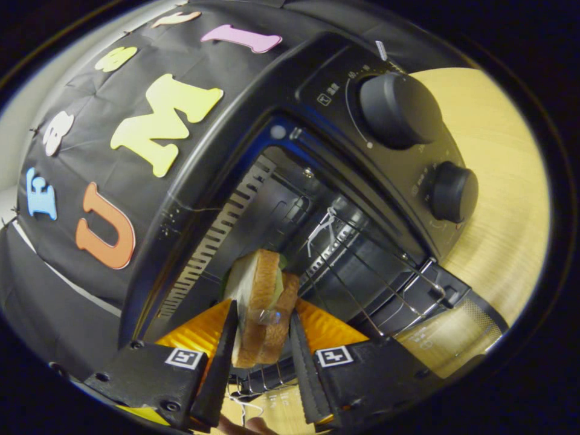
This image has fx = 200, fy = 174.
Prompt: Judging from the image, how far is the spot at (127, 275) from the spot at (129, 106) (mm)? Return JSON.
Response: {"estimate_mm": 680}

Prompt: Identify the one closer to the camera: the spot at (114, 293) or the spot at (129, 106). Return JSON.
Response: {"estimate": "spot at (129, 106)"}

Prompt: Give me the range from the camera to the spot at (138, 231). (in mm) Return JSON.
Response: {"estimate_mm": 466}

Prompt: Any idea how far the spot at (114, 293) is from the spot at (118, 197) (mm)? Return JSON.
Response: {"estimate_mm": 445}

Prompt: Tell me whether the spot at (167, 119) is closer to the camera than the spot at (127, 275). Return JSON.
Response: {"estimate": true}

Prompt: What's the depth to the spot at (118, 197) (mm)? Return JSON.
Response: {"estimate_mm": 432}

